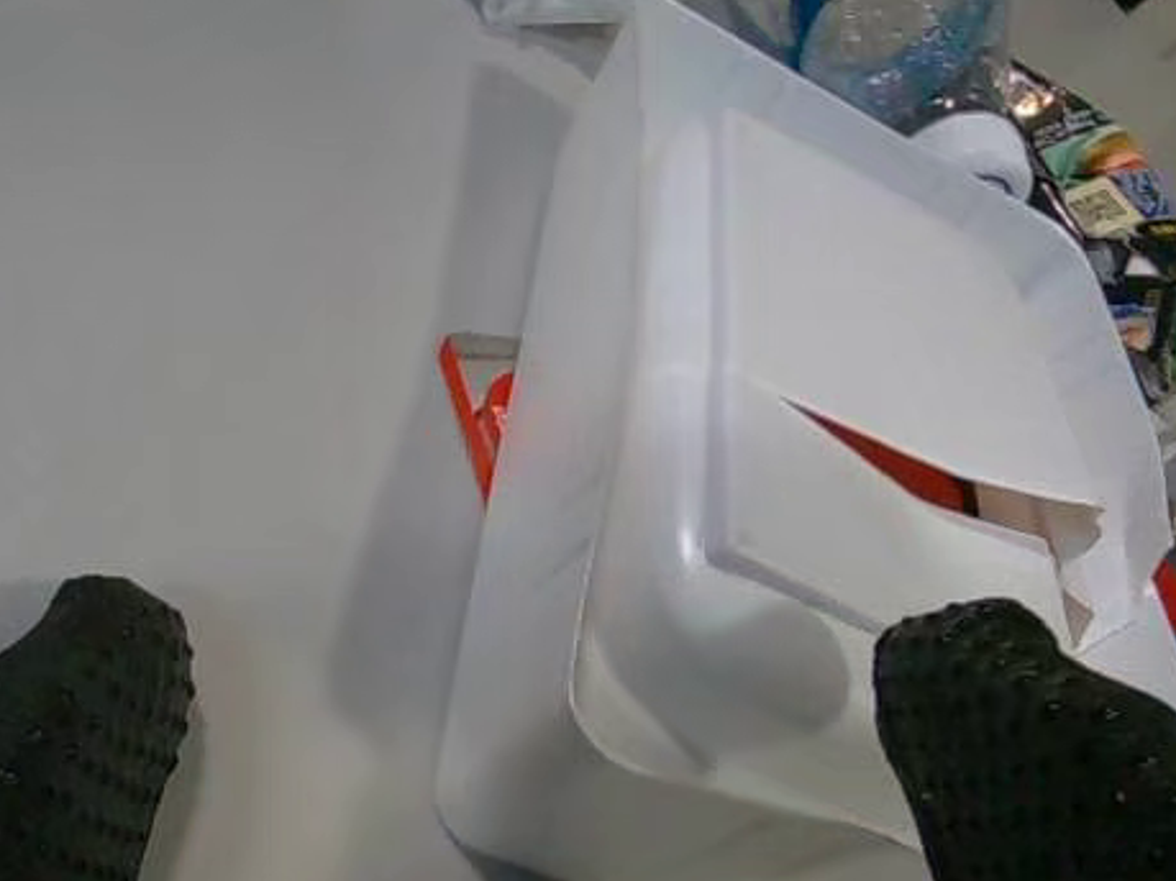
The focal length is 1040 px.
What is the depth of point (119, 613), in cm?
8.5
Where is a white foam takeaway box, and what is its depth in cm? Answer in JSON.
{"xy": [764, 265], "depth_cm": 14.3}
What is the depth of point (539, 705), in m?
0.10
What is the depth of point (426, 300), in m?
0.15
